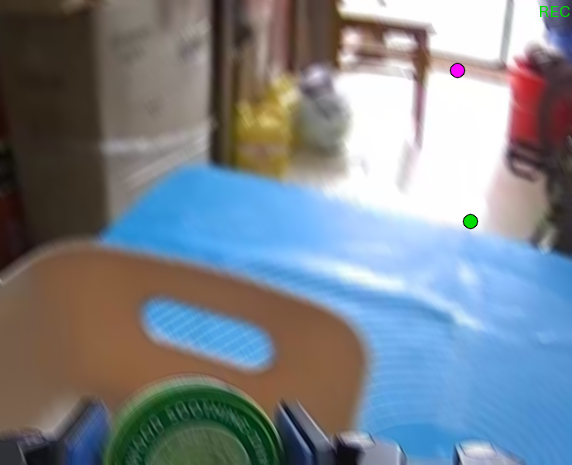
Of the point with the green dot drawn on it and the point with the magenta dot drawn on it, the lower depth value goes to the point with the green dot drawn on it.
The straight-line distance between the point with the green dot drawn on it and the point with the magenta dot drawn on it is 1.7 meters.
